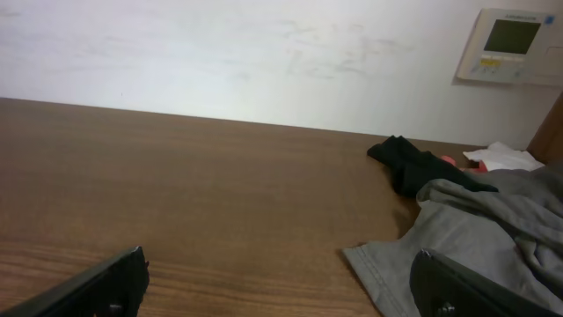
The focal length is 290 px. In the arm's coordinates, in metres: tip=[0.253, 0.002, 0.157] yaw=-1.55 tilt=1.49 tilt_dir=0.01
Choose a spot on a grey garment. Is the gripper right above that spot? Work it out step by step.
Grey garment: at (457, 238)
Where the gripper would land: below the picture
Gap right in the picture ≈ 0.203 m
Gap up in the picture ≈ 0.158 m
Picture right, in the arm's axes = (cos(yaw), sin(yaw)) = (cos(-1.55), sin(-1.55)) = (0.021, -1.000)
Picture up, in the arm's axes = (-sin(yaw), cos(yaw)) = (1.000, 0.021)
Move = gap right · picture right + gap up · picture up = 0.203 · (0.021, -1.000) + 0.158 · (1.000, 0.021) = (0.162, -0.200) m
Goal = tip + move = (0.253, 0.002) + (0.162, -0.200) = (0.415, -0.198) m
Distance to move = √(0.162² + (-0.200)²) = 0.257 m
Lined up (within 0.02 m)? 0.257 ≥ 0.02, so no
